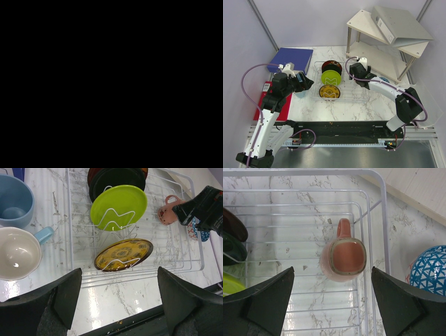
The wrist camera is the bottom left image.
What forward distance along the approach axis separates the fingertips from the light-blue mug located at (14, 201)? about 19.4 centimetres
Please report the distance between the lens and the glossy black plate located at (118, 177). about 34.5 centimetres
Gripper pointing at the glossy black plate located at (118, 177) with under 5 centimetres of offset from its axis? yes
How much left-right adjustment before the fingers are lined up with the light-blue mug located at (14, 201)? left 22.0 centimetres
